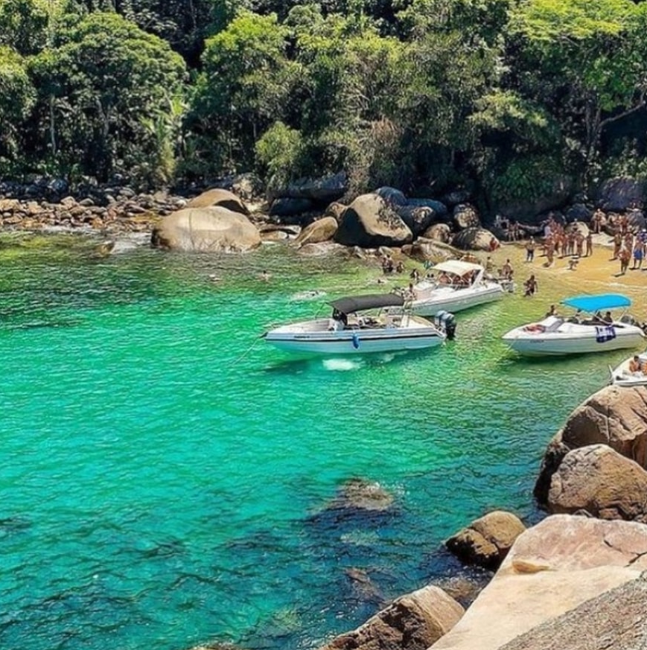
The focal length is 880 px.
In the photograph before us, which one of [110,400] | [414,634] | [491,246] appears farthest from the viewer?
[491,246]

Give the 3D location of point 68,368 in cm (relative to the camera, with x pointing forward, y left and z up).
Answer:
(3315, 955, -162)

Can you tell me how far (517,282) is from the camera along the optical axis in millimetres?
43166

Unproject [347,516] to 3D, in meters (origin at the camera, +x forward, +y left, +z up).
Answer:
(21.73, -0.59, -4.75)

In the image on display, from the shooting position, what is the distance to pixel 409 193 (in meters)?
57.7

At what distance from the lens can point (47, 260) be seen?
1986 inches

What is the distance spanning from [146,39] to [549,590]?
60607mm

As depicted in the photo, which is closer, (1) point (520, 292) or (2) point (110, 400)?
(2) point (110, 400)

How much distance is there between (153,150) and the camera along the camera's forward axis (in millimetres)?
70228

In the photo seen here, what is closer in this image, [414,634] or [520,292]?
[414,634]

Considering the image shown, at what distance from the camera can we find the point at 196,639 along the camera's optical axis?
56.3 feet

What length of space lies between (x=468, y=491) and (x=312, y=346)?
38.4 feet

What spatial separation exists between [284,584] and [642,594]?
12.6 metres

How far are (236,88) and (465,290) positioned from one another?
1341 inches

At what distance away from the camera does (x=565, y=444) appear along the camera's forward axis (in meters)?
22.8

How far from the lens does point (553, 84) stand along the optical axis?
5657 centimetres

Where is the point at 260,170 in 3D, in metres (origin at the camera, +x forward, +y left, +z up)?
(67.14, 4.81, 11.79)

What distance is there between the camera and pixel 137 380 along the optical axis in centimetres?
3161

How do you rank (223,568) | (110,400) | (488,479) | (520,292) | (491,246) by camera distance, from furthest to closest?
(491,246) → (520,292) → (110,400) → (488,479) → (223,568)

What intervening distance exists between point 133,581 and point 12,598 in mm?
2501

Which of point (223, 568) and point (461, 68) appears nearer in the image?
point (223, 568)

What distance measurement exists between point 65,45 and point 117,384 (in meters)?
44.1

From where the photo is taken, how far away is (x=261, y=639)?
17.1 metres
